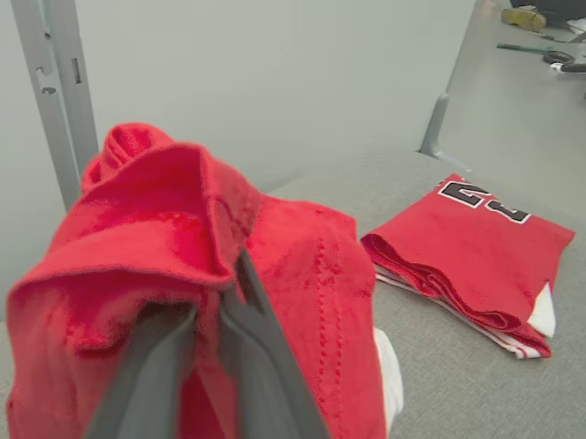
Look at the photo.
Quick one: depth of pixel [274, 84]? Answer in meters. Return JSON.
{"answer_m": 0.845}
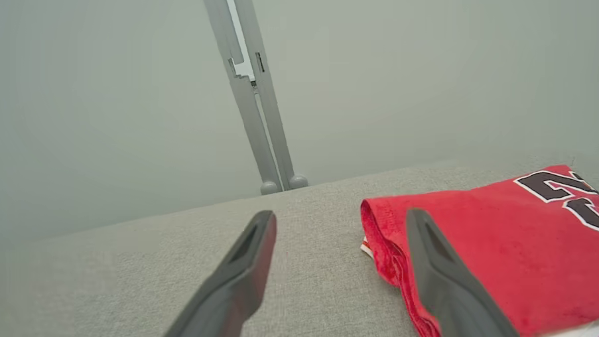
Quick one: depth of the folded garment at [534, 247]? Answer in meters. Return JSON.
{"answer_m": 0.214}
